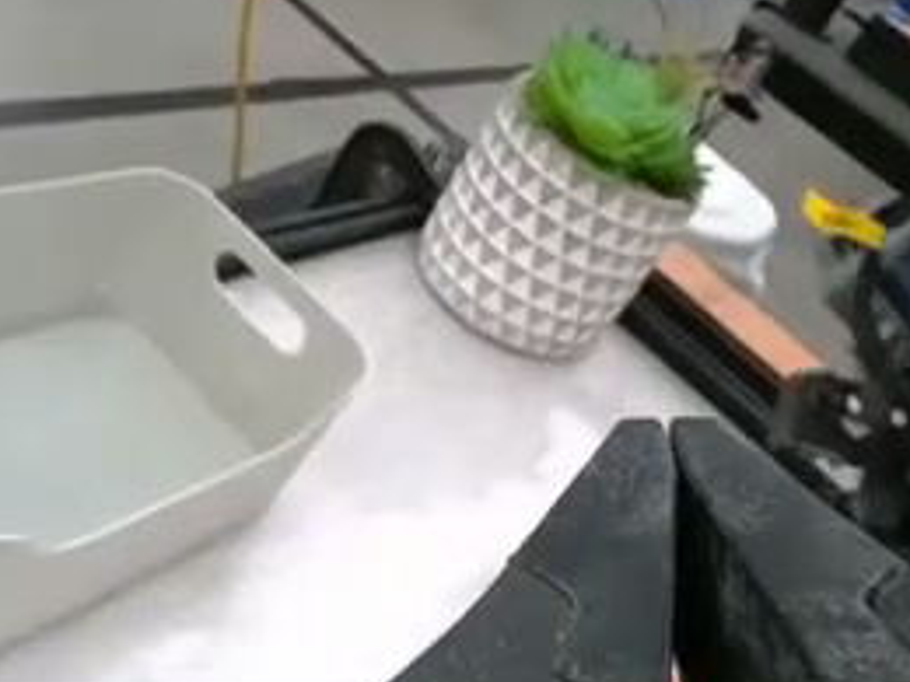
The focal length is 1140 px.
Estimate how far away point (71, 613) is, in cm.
39.1
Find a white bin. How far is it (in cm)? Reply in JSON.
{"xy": [15, 410], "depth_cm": 45.0}
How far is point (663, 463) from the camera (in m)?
0.090
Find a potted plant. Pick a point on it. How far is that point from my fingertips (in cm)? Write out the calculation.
Where the fingertips would meet: pixel (664, 477), depth: about 11.0 cm
Potted plant: pixel (568, 201), depth: about 62.0 cm
Ahead = object depth - fingertip depth = 62.0 - 11.0 = 51.0 cm
Right of the fingertips: about -0.5 cm
Down from the fingertips: about -6.2 cm
Distance = sqrt(ahead^2 + right^2 + down^2) = sqrt(51.0^2 + (-0.5)^2 + (-6.2)^2) = 51.4 cm
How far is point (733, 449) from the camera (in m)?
0.095
